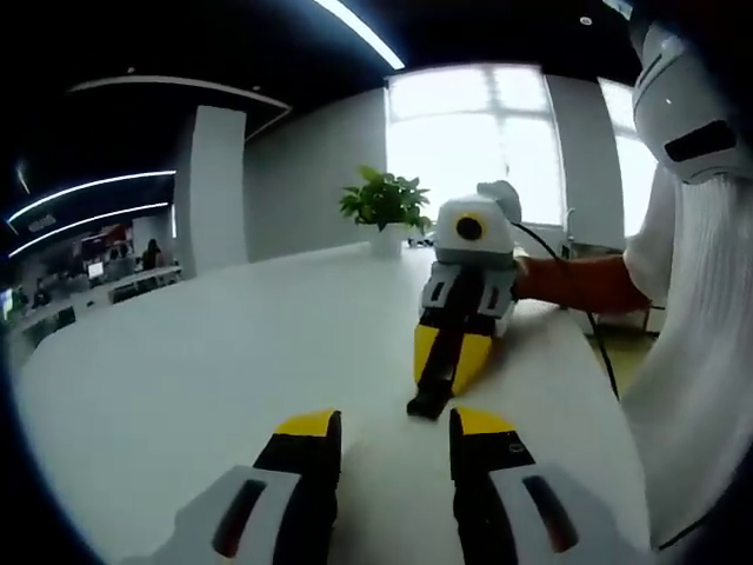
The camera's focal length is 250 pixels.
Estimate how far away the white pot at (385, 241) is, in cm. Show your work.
Actual span ≈ 13.5 cm
Edges: (370, 241), (404, 241)
Apparent span = 404 − 370 = 34 px
Distance = focal length × actual span / apparent span = 250 × 13.5 / 34 = 99.3 cm
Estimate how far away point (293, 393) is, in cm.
17.3
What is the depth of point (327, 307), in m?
0.374
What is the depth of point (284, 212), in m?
3.021
